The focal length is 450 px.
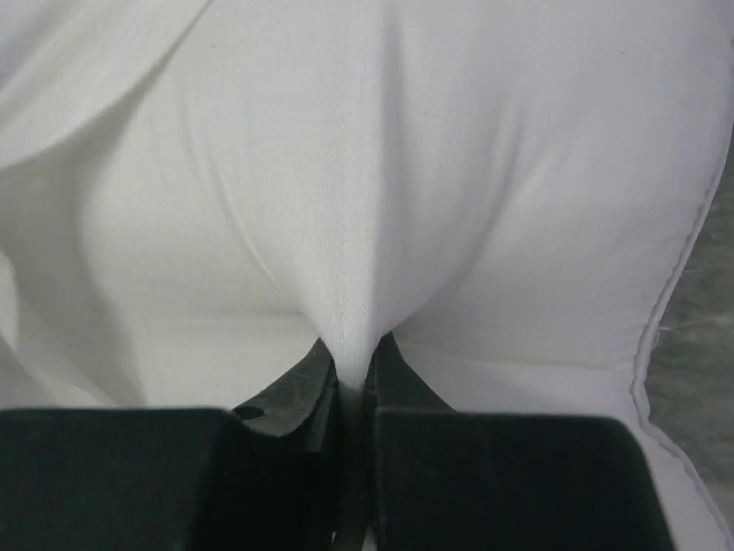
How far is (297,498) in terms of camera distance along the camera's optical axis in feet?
0.189

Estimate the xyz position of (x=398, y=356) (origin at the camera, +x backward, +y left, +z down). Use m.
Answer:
(-0.107, -0.005, 0.020)

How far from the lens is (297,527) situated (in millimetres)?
60

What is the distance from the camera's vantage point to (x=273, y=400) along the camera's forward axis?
0.265 ft

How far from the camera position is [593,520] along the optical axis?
0.029 metres

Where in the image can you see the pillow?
(483, 171)

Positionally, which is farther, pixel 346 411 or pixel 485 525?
pixel 346 411

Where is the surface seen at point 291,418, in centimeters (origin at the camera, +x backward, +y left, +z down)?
(-6.9, 1.3, 2.2)

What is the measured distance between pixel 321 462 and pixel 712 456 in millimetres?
298

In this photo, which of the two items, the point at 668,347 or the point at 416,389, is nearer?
the point at 416,389

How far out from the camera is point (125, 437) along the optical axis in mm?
32

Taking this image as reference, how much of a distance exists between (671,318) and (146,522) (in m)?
0.309

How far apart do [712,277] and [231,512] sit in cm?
30.8

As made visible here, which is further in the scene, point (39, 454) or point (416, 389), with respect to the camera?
point (416, 389)

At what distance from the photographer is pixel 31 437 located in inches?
1.28

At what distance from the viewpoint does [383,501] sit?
30mm

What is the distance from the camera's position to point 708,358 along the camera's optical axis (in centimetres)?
26.3
